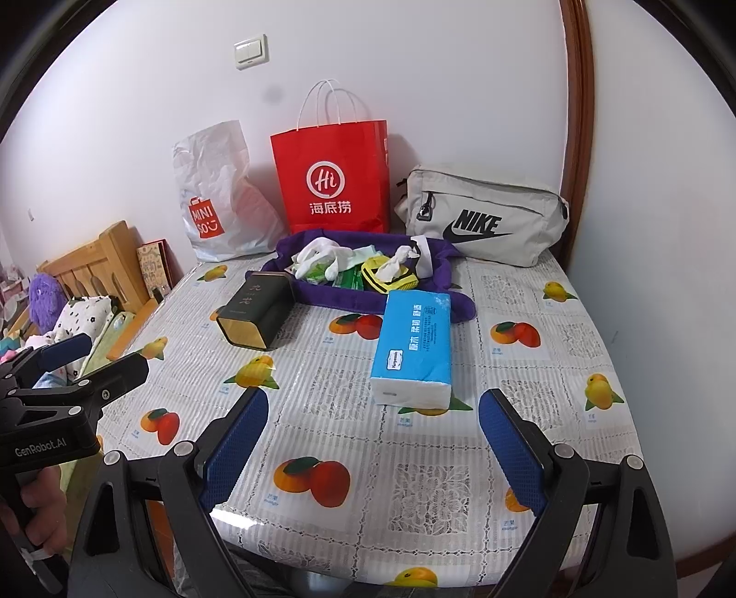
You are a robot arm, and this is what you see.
If the blue tissue pack is your reference, is the green packet up or down in this image? -> up
In which horizontal direction must the dark box near (x=251, y=318) be translated to be centred in the frame? -> right
Suppose the green packet doesn't move. Would the blue tissue pack have to travel farther from the camera or closer to the camera to reach it? -> farther
Would the blue tissue pack turn out too wide for fingers spreading to 110 mm? Yes or no? -> no
right or left: where does the dark box near (x=251, y=318) have to go to get to the blue tissue pack? -> right
Is the red paper bag near (x=333, y=169) a place that the blue tissue pack reaches by moving closer to the camera or farther from the camera? -> farther
In this wrist-camera image, is the blue tissue pack closer to the camera than the purple cloth tray near (x=361, y=301) or farther from it? -> closer
With respect to the picture, does the green packet head down or up to reach the red paper bag near (x=333, y=169)? -> up
